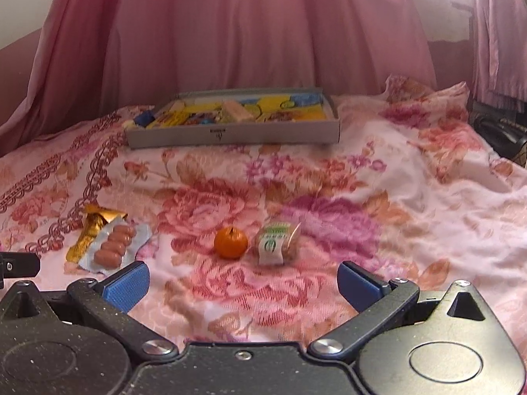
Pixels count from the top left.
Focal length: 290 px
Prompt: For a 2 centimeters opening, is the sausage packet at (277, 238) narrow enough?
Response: no

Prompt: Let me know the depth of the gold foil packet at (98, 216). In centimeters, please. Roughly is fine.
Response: 35 centimeters

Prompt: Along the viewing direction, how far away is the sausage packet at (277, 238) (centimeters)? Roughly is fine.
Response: 30 centimeters

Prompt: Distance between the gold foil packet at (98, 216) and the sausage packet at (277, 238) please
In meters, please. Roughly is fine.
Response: 0.23 meters

